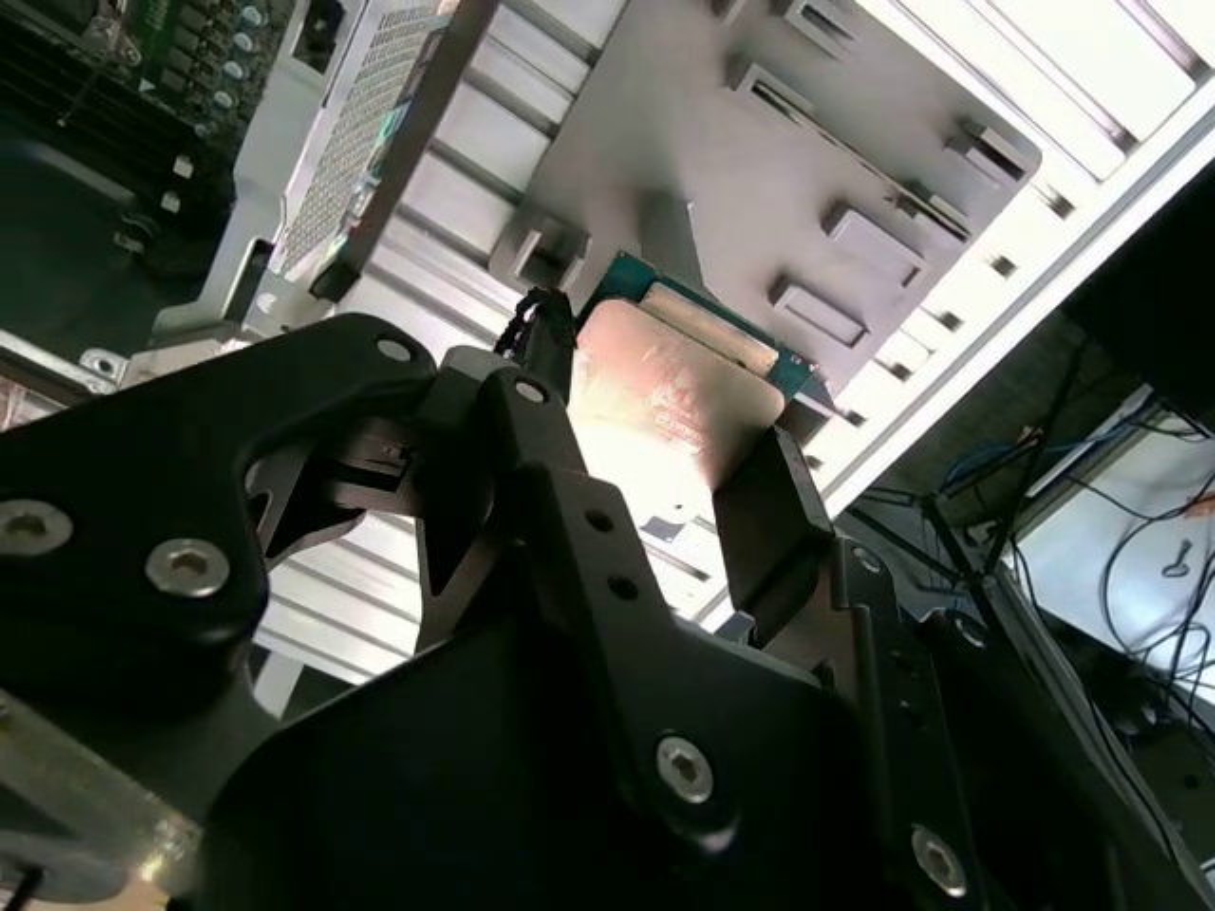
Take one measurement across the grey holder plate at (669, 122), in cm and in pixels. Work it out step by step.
Actual span ≈ 21.4 cm
Opposite edges: (583, 89), (934, 282)
Span in pixels = √((934 − 583)² + (282 − 89)²) = 401 px
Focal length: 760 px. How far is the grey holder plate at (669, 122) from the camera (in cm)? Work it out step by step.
Distance = focal length × actual span / span in pixels = 760 × 21.4 / 401 = 40.6 cm
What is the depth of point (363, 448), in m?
0.11
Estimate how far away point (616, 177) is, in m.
0.39
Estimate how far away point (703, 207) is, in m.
0.40
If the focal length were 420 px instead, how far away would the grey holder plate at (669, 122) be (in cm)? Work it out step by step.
Distance = focal length × actual span / span in pixels = 420 × 21.4 / 401 = 22.4 cm
